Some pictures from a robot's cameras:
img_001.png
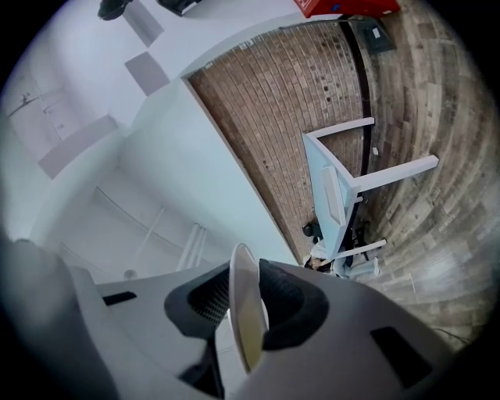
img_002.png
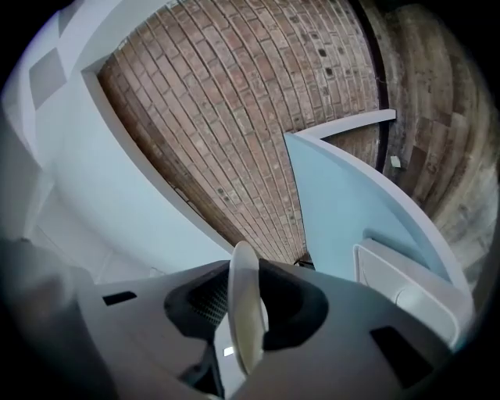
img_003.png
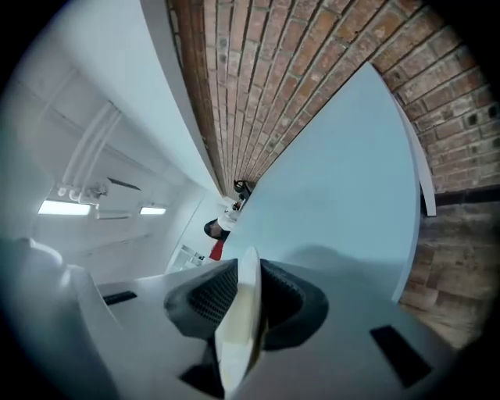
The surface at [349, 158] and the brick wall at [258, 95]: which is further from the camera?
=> The brick wall at [258, 95].
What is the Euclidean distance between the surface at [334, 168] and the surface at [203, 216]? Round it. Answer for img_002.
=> 0.9 m.
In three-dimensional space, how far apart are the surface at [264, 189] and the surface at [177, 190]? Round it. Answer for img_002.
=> 0.6 m.
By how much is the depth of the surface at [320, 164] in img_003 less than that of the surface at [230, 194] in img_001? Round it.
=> 1.3 m.
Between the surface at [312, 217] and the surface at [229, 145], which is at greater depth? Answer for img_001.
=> The surface at [312, 217].
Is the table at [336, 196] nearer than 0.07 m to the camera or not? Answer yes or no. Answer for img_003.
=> No.
